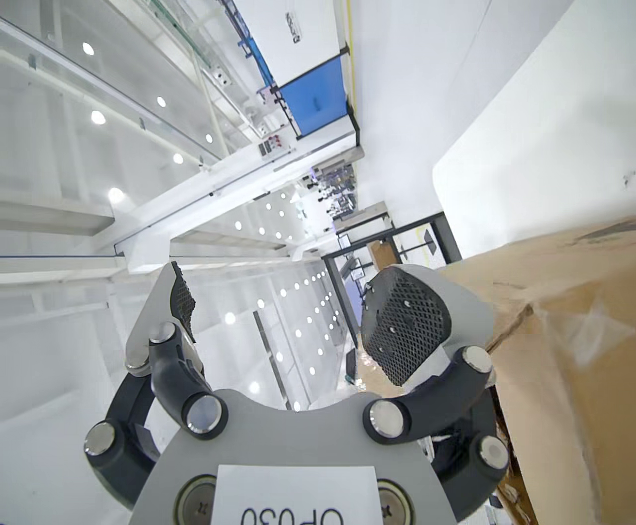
Query: Which one is deeper in the image, the point at (x=286, y=217) or the point at (x=497, y=32)? Use a full sentence.
Result: Seen from the camera, of the point at (x=497, y=32) and the point at (x=286, y=217) the further one is the point at (x=286, y=217).
Query: which one closer to camera, the point at (x=322, y=279) or the point at (x=438, y=168)? Use a full sentence.
Result: Weighing the point at (x=322, y=279) against the point at (x=438, y=168) for camera distance, the nearer is the point at (x=438, y=168).
Query: What depth would a depth sensor at the camera report for the point at (x=462, y=423)? Use a full sentence.
Result: In this image, the depth of the point at (x=462, y=423) is roughly 0.07 metres.
Query: Which is farther away in this picture, the point at (x=435, y=88) or the point at (x=271, y=209)? Use a full sentence.
Result: Comparing how far the point at (x=435, y=88) and the point at (x=271, y=209) are from the camera, the farther is the point at (x=271, y=209).
Query: Using depth, how far is the point at (x=438, y=168) from the point at (x=497, y=32)? Use a full sentence.
Result: Between the point at (x=438, y=168) and the point at (x=497, y=32), the distance is 0.95 metres.
Query: Determine the distance from the point at (x=462, y=423) to the point at (x=322, y=279). Use a full sentence.
Result: The Euclidean distance from the point at (x=462, y=423) to the point at (x=322, y=279) measures 7.05 metres.
